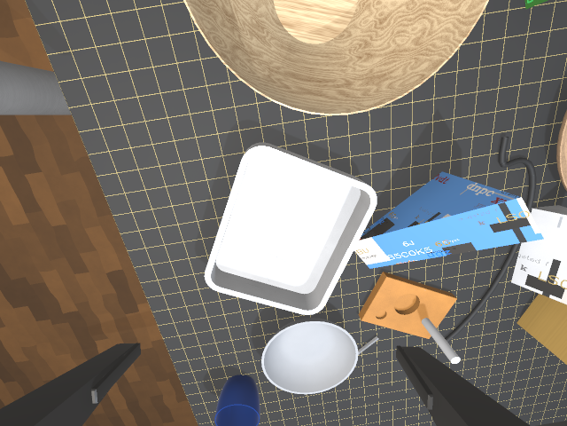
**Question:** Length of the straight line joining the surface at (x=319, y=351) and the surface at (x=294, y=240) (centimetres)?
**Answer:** ~17 cm

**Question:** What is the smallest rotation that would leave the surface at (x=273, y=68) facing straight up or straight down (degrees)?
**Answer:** ~56 degrees

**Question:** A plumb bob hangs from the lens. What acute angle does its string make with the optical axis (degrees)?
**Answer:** ~21 degrees

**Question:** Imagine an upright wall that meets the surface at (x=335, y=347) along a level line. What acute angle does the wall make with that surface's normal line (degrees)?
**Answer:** ~34 degrees

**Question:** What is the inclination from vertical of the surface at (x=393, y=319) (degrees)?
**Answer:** ~90 degrees

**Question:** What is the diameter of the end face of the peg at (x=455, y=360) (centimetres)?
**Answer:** ~1 cm

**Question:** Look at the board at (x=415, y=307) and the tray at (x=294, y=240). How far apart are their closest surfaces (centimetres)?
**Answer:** ~7 cm

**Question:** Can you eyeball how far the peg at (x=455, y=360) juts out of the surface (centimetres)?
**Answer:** ~6 cm

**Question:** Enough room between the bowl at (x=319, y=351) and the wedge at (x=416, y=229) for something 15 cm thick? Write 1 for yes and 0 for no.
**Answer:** 0

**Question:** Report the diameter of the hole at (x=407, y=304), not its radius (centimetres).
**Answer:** ~3 cm

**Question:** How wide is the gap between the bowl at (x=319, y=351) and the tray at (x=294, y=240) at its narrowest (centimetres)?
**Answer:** ~1 cm

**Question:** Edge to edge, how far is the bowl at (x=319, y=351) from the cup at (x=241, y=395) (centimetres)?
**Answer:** ~3 cm

